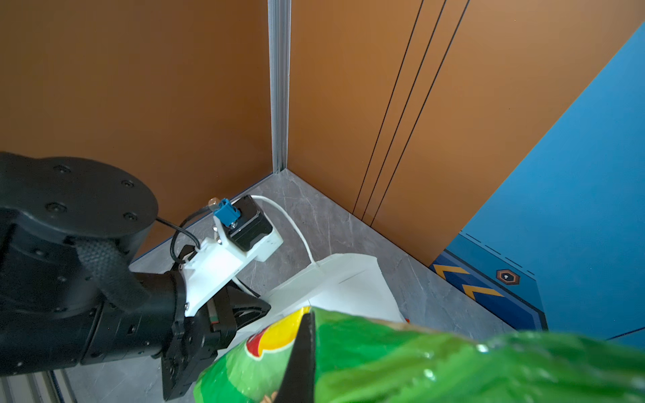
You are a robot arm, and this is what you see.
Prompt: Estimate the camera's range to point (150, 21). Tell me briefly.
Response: The distance from the camera to point (150, 21) is 16.2 in.

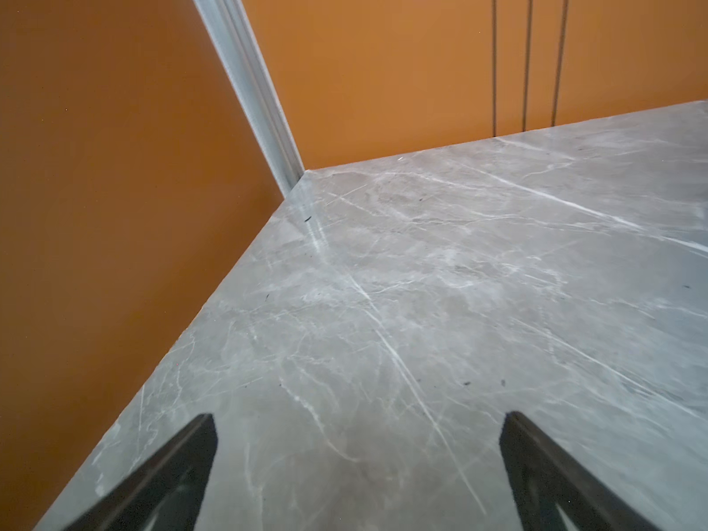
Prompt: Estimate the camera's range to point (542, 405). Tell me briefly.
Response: The distance from the camera to point (542, 405) is 6.3 in.

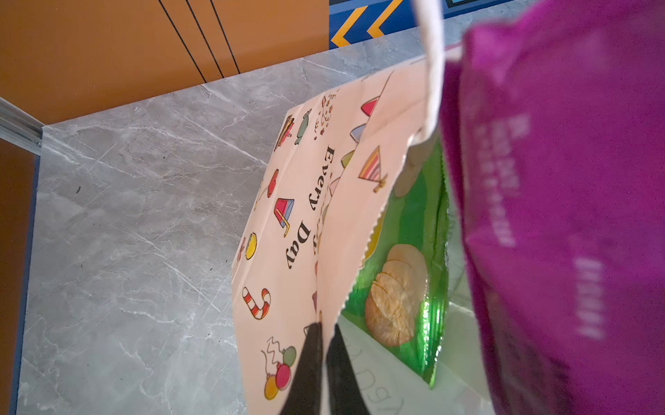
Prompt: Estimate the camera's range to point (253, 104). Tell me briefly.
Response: The distance from the camera to point (253, 104) is 17.9 in.

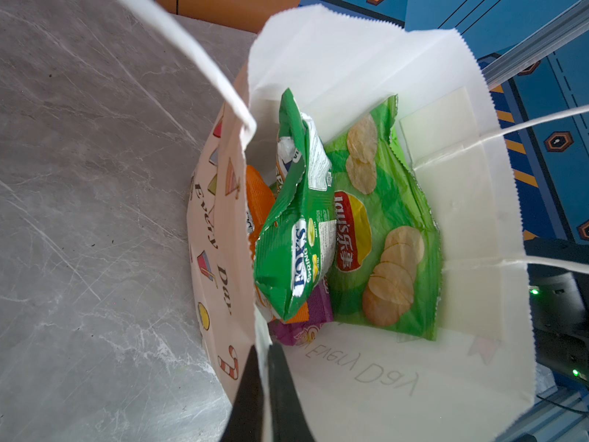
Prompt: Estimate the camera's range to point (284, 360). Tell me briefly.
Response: The distance from the camera to point (284, 360) is 3.3 in.

